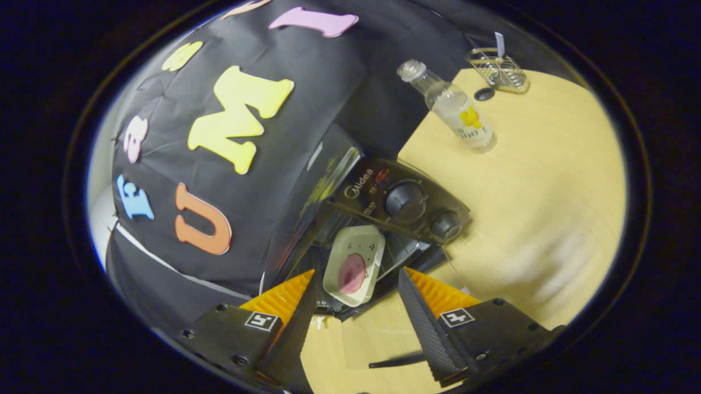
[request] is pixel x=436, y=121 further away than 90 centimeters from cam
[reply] no
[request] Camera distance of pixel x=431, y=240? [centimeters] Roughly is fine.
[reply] approx. 20 centimeters
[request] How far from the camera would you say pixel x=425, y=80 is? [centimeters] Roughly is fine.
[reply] approx. 17 centimeters
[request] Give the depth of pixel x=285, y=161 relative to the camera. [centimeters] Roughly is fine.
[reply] approx. 53 centimeters
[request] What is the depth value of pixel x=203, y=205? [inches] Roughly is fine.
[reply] approx. 21 inches
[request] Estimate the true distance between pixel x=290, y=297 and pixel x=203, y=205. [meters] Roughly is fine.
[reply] approx. 0.70 meters
